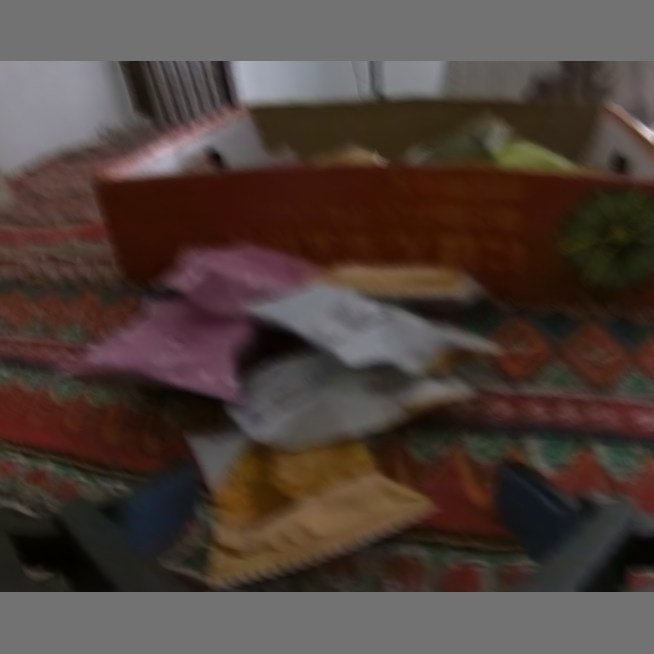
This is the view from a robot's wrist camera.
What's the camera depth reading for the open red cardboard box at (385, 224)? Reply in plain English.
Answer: Depth: 0.259 m.
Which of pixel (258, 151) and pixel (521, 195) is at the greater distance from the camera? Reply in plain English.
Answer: My answer is pixel (258, 151).
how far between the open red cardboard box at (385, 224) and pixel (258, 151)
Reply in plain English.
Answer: Estimated: 0.265 m.
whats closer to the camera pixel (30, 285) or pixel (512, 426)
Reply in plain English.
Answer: Pixel (512, 426) sits closer.
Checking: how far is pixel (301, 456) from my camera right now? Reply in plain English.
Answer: Depth: 0.174 m.
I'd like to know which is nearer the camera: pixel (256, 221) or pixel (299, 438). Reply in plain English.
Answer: pixel (299, 438)
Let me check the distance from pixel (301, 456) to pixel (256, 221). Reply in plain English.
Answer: Roughly 0.146 m.
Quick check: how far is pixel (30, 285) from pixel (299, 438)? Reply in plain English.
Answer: I'd say 0.282 m.
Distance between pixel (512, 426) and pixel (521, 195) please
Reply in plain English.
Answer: That's roughly 0.108 m.
